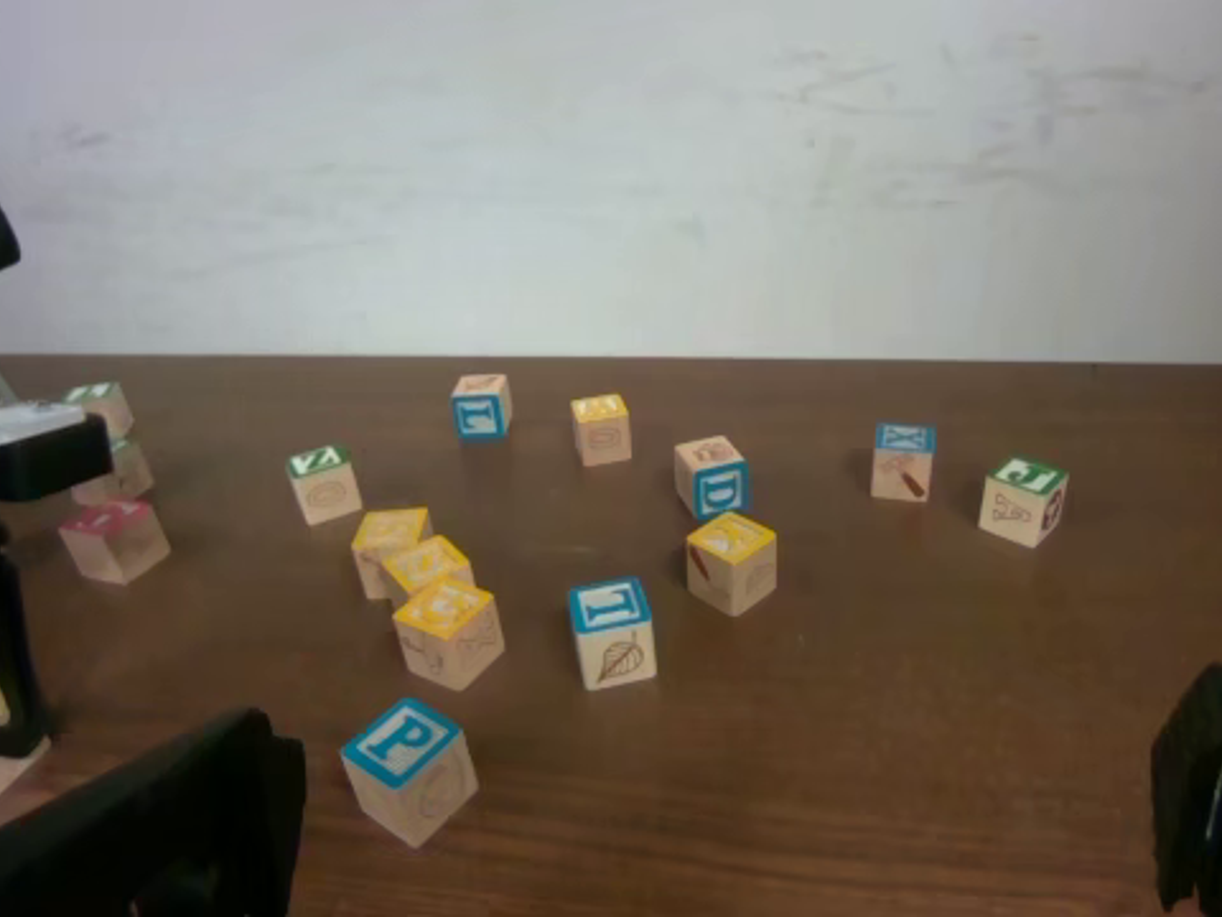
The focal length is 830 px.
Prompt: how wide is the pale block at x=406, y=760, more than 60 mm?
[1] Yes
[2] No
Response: [2] No

